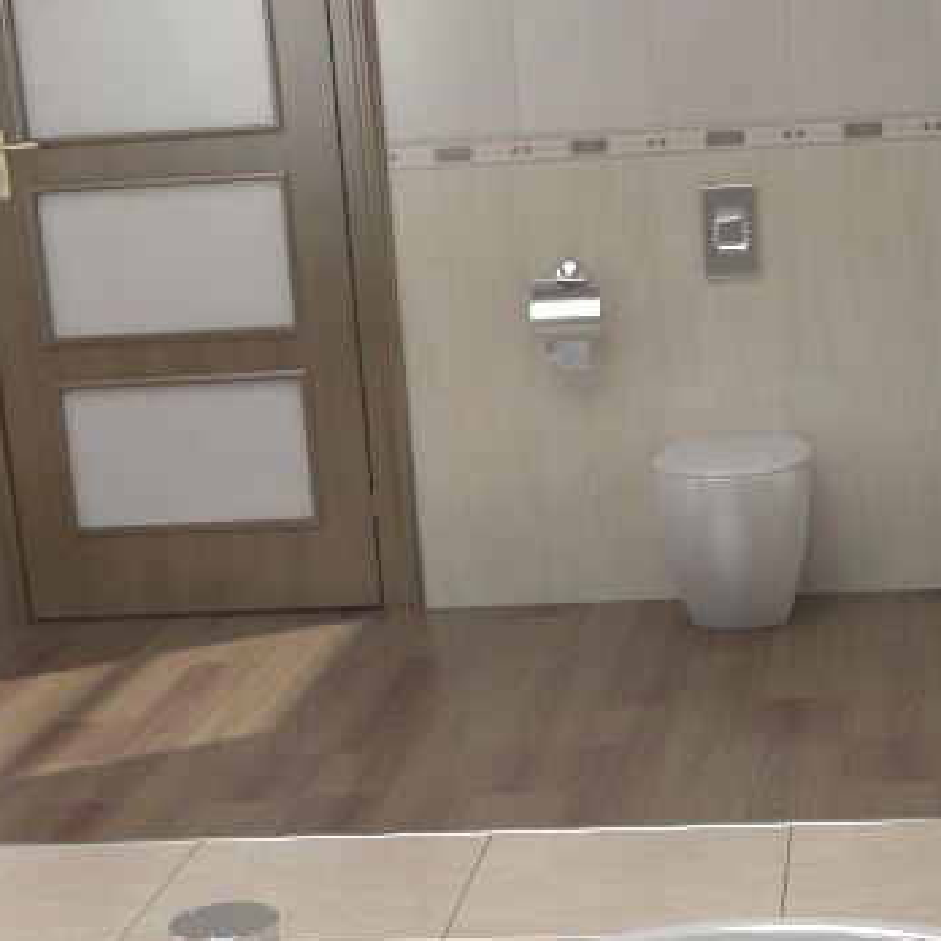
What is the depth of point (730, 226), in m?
5.341
